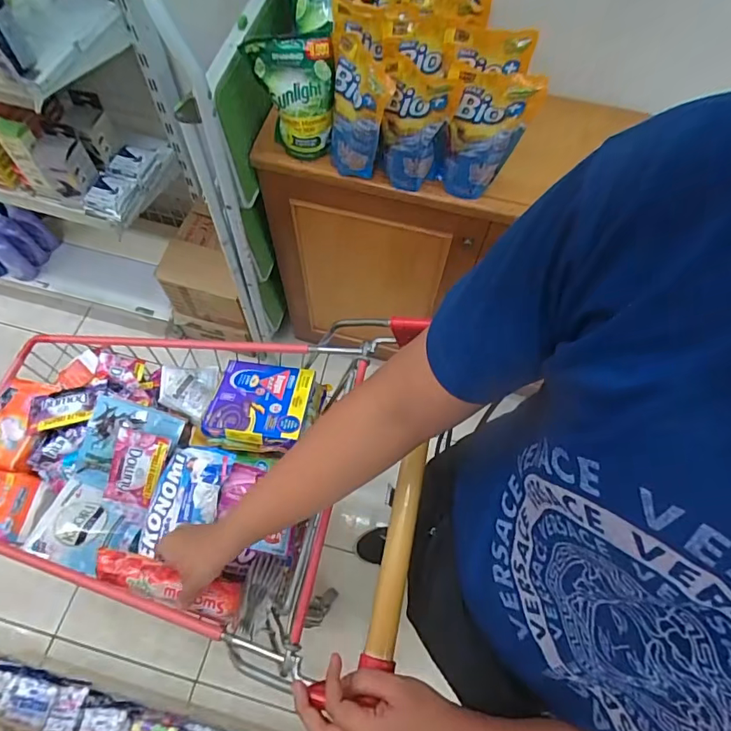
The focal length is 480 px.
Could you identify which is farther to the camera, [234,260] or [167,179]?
[167,179]

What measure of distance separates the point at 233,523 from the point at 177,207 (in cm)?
152.9

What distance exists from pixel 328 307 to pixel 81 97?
83.3 cm

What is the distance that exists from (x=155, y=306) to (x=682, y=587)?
1.71 metres

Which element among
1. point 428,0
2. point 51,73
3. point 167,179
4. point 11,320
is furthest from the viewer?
point 11,320

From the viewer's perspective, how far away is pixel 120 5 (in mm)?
1087

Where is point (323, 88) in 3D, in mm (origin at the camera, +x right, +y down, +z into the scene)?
(-71, -465, 803)

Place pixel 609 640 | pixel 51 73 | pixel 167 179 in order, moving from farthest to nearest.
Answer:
pixel 167 179
pixel 51 73
pixel 609 640

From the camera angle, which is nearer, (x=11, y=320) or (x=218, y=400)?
(x=218, y=400)

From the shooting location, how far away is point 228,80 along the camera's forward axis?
0.79m

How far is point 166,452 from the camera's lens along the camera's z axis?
0.71 meters

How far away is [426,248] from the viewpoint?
107.5cm

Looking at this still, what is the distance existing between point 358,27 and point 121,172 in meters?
0.80

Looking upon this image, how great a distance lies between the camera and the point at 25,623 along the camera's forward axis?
4.465 ft

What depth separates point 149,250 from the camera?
1897 mm

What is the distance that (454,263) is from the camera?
104.9cm

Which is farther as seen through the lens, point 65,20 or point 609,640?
point 65,20

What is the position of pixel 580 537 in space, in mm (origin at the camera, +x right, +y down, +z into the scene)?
(126, 101, 281)

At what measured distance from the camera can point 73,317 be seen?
1786 mm

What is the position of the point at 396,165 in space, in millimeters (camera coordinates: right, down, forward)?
(56, -362, 863)

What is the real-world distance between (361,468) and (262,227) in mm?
864

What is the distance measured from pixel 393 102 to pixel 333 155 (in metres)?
0.17

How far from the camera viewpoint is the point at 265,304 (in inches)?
54.35
